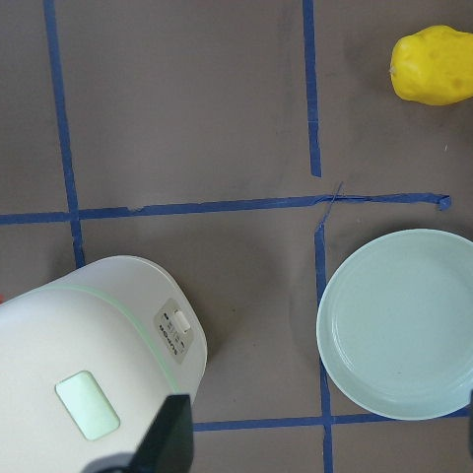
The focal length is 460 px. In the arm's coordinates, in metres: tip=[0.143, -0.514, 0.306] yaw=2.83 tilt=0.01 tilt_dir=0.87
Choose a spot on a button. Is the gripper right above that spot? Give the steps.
Button: pixel (180, 320)
Spot straight below the gripper: (308, 261)
Gap right in the image ≈ -0.113 m
Gap up in the image ≈ -0.038 m
Image right, in the arm's axes = (cos(yaw), sin(yaw)) = (cos(2.83), sin(2.83)) = (-0.952, 0.307)
Image up, in the arm's axes = (-sin(yaw), cos(yaw)) = (-0.307, -0.952)
Move = gap right × image right + gap up × image up = -0.113 × (-0.952, 0.307) + (-0.038) × (-0.307, -0.952) = (0.119, 0.001) m
Target = tip + move = (0.143, -0.514) + (0.119, 0.001) = (0.262, -0.513) m
Length of the move = √(0.119² + 0.001²) = 0.119 m
Lined up (within 0.02 m)? 0.119 ≥ 0.02, so no
